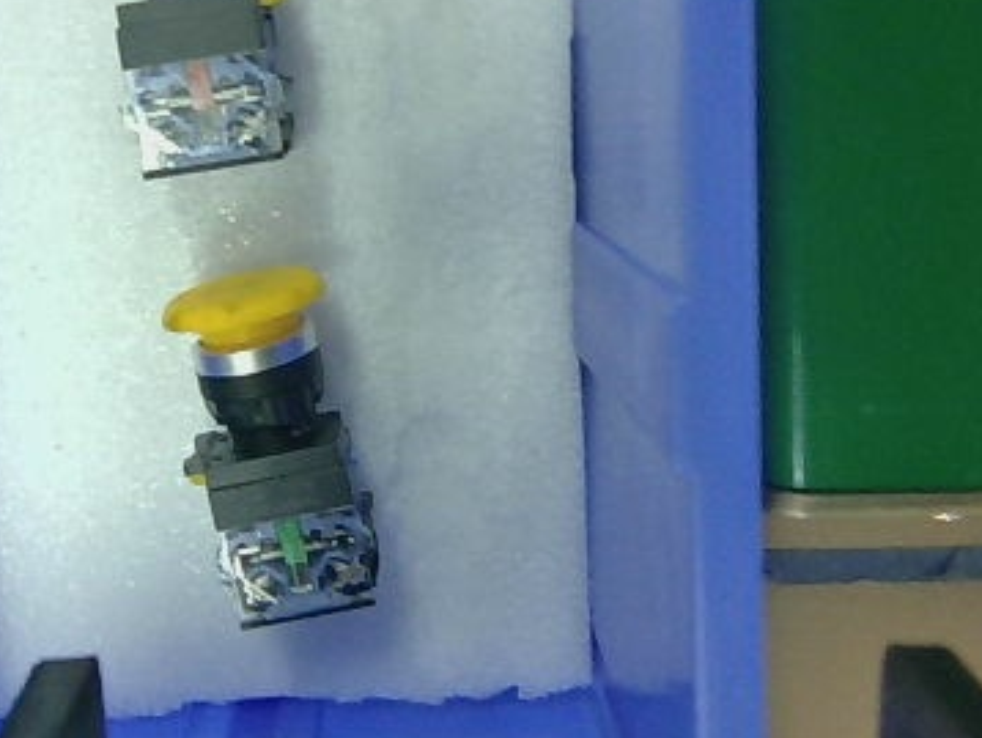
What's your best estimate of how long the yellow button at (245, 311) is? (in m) approx. 0.038 metres
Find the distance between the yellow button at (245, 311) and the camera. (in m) approx. 0.292 metres
